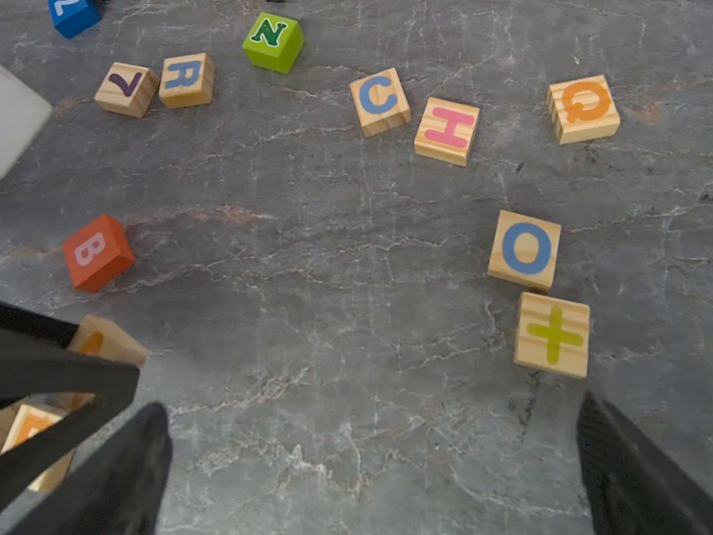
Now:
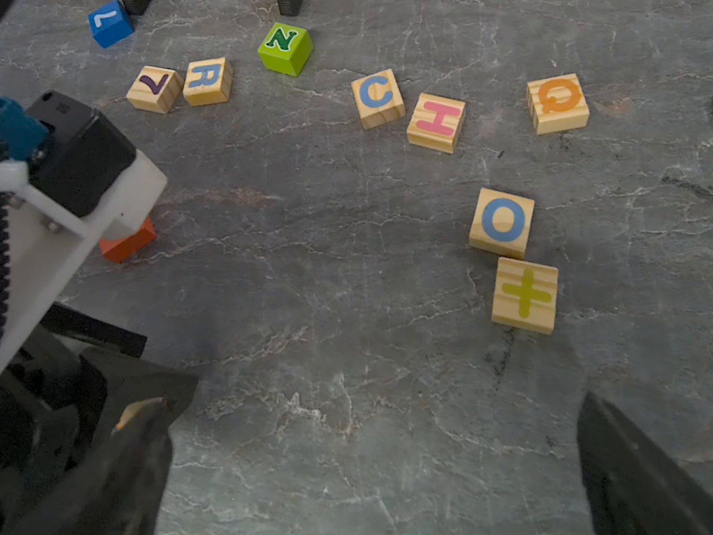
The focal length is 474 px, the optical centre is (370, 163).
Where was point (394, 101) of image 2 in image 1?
[399, 106]
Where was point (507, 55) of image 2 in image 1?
[523, 51]
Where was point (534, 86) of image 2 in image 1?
[556, 90]
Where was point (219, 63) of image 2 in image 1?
[199, 60]
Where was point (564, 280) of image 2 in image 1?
[594, 316]
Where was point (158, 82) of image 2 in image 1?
[130, 82]
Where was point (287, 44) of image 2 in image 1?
[275, 39]
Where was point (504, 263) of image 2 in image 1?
[529, 300]
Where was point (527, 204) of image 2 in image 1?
[553, 230]
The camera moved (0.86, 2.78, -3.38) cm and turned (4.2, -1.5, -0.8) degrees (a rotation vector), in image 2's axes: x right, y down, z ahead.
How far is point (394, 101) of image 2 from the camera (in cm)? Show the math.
Match in image 1: (399, 106)
Lens distortion: small
Without the rotation = (399, 106) rotated by (-4.2, 1.5, 0.8) degrees = (412, 141)
Shift in y = 141 - 101 = 40 px
Pixels from centre = 141 - 163 = -22 px
Depth = (focal length * move down - pixels from centre * move ahead) / shift = (474 * 2.78 - (-22) * (-3.38)) / 40 = (1317.72 - 74.36) / 40 = 1243.36 / 40 = 31.1 cm
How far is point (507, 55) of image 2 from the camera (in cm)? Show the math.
Match in image 1: (523, 51)
Lens distortion: small, but non-square pixels can throw off triangulation
Depth by eye ≈ 33.0 cm
